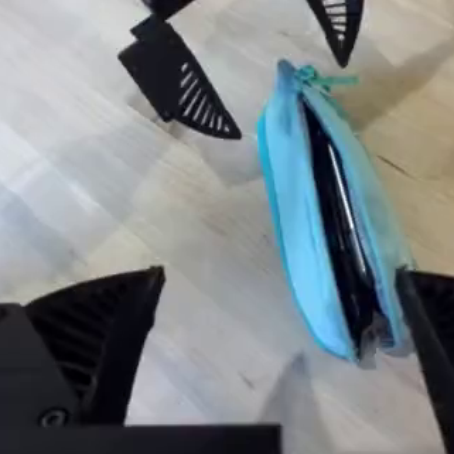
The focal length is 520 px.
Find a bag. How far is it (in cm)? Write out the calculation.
Position in the image: (342, 242)
Edge pixels: (277, 68), (377, 342)
Apparent size = √((377 − 277)² + (342 − 68)²) = 292 px
Actual size ≈ 21.1 cm
Depth = focal length × actual size ÷ apparent size = 520 × 21.1 ÷ 292 = 37.6 cm
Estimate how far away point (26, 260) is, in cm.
47.1
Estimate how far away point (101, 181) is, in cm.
48.4
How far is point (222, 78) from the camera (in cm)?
49.6
